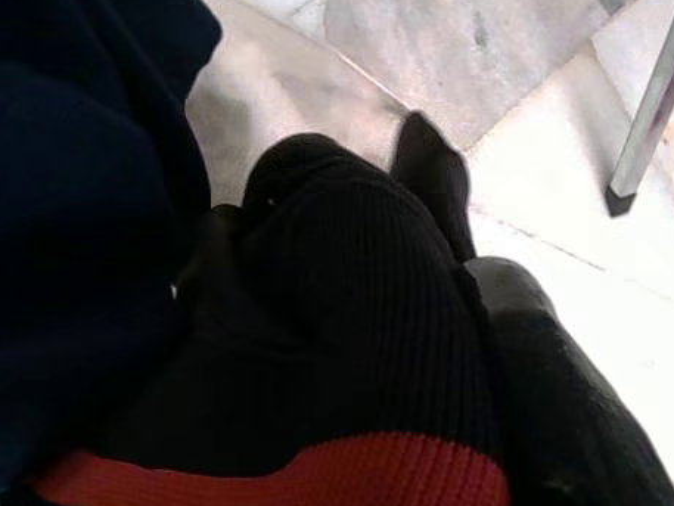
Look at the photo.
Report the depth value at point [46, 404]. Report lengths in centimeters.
approximately 10.4 cm
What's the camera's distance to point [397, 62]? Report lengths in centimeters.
approximately 65.1 cm
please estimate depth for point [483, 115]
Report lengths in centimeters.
approximately 65.4 cm
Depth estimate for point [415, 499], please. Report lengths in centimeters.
approximately 5.3 cm
